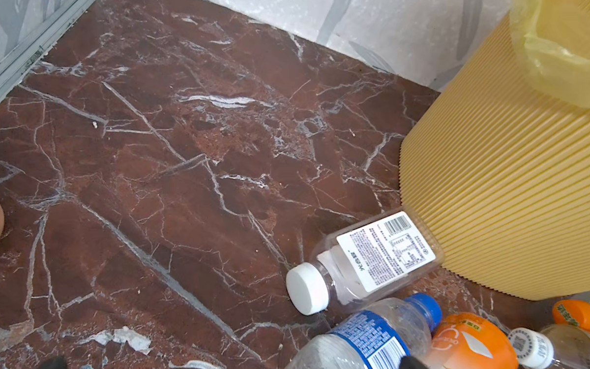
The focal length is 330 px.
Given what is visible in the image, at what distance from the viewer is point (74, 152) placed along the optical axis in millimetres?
302

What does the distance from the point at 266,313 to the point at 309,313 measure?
4.0 cm

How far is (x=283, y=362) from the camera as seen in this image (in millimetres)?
288

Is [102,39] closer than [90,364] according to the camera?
No

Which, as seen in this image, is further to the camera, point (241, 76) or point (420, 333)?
point (241, 76)

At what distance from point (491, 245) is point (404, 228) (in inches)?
2.99

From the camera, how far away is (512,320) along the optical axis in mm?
409

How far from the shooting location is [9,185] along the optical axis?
262mm

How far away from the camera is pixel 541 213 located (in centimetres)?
30.8

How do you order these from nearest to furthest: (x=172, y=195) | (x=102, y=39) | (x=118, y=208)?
(x=118, y=208) < (x=172, y=195) < (x=102, y=39)

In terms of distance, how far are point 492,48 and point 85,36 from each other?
17.72 inches

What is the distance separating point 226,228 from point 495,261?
27.1 centimetres

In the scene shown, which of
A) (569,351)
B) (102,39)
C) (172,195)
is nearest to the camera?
(172,195)

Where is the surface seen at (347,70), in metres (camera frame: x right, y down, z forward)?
(0.074, -0.165, 0.541)

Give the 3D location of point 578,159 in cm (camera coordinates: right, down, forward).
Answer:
(18.9, -1.6, 27.2)

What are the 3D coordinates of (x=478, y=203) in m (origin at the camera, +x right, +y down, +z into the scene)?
(0.160, 0.016, 0.339)

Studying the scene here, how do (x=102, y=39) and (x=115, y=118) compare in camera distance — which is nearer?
(x=115, y=118)

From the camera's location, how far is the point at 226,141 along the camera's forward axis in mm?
383

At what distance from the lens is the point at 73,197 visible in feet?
0.92

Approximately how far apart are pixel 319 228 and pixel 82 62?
336mm

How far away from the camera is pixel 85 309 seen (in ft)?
0.79

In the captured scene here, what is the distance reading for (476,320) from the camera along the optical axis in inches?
12.70

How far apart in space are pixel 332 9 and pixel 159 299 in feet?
1.56
